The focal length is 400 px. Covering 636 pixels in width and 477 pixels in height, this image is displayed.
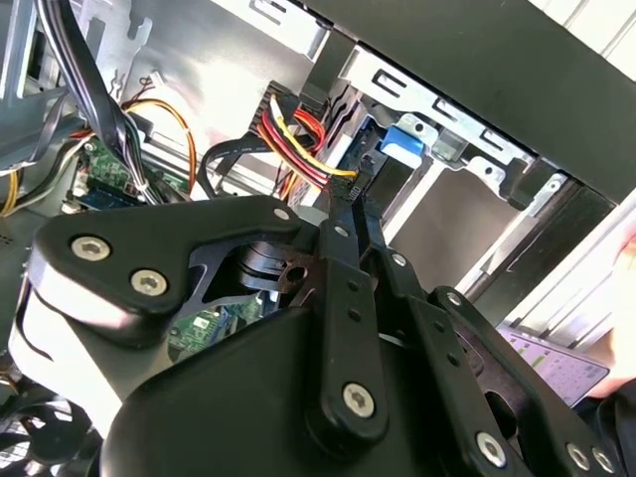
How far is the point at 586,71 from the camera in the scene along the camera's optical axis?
0.131m

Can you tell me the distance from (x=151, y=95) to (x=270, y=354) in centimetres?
27.9

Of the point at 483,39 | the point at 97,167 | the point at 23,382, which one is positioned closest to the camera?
the point at 483,39

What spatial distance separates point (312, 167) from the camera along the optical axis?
164 millimetres

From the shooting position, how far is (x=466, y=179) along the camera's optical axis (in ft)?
0.826

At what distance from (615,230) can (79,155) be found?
46.3cm

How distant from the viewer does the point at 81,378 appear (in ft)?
0.220

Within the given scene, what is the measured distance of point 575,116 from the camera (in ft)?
0.453

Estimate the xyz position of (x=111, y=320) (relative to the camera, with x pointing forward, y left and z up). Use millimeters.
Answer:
(66, 34, -14)

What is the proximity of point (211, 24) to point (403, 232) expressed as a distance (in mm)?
207

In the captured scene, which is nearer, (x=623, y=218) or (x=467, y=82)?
(x=467, y=82)

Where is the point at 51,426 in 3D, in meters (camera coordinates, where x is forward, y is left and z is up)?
(0.327, 0.223, -0.160)

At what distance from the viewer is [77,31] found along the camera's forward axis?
16.3 centimetres

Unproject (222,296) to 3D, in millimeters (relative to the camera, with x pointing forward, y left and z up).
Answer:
(110, 26, -17)

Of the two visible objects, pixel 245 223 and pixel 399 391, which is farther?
pixel 245 223

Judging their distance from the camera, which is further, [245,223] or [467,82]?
[467,82]

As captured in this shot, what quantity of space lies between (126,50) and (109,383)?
226 millimetres

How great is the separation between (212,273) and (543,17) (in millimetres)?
128

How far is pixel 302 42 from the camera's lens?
0.427 ft

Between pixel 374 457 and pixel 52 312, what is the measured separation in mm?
60

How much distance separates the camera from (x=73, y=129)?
264mm

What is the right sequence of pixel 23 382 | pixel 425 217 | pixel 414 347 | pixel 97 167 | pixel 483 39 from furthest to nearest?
pixel 23 382
pixel 97 167
pixel 425 217
pixel 483 39
pixel 414 347

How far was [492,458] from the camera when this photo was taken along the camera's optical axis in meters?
0.063
